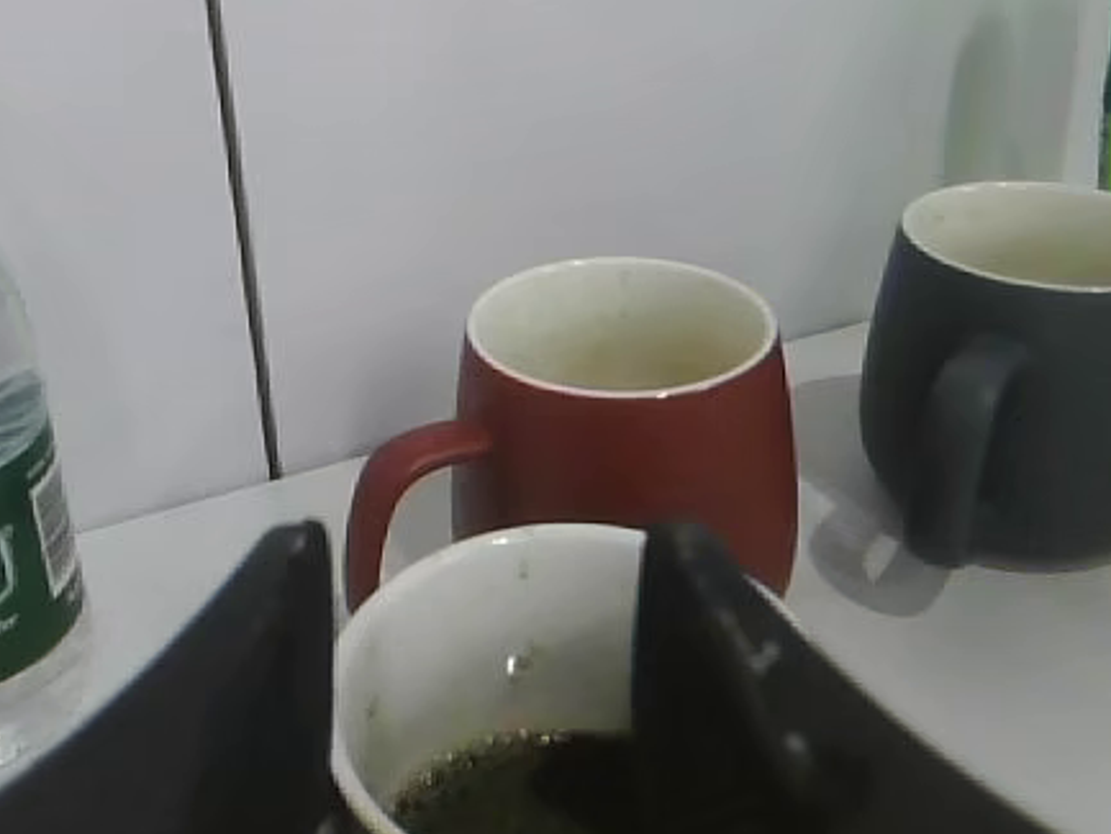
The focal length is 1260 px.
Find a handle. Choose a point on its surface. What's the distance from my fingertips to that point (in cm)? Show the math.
Where the fingertips would meet: pixel (481, 647), depth ≈ 12.0 cm
Handle: pixel (973, 383), depth ≈ 31.4 cm
Forward = object depth - fingertip depth = 31.4 - 12.0 = 19.4 cm
Right of the fingertips ≈ 12.6 cm
Down from the fingertips ≈ -0.8 cm
Total distance = sqrt(forward^2 + right^2 + down^2) = sqrt(19.4^2 + 12.6^2 + (-0.8)^2) = 23.1 cm
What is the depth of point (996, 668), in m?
0.316
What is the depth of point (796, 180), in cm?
46.7
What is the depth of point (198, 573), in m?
0.372
